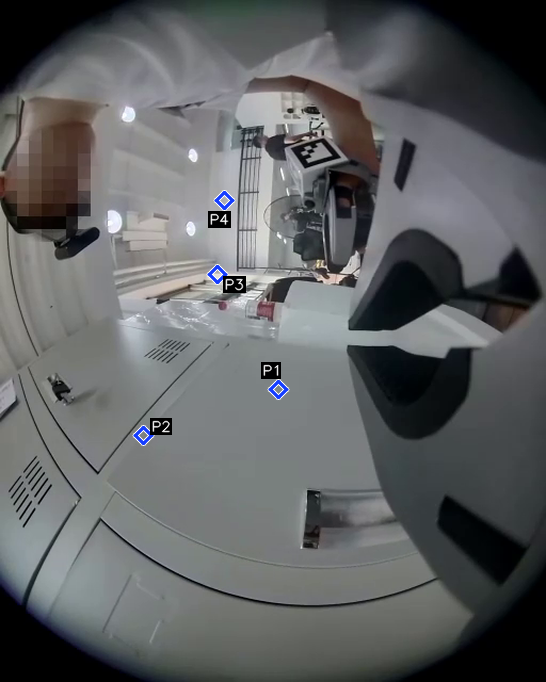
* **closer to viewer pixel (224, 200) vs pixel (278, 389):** Pixel (278, 389).
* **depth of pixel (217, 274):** 547.0 cm.
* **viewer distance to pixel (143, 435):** 12.3 cm.
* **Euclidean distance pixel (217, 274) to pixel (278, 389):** 615.1 cm.
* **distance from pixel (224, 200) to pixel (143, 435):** 706.9 cm.
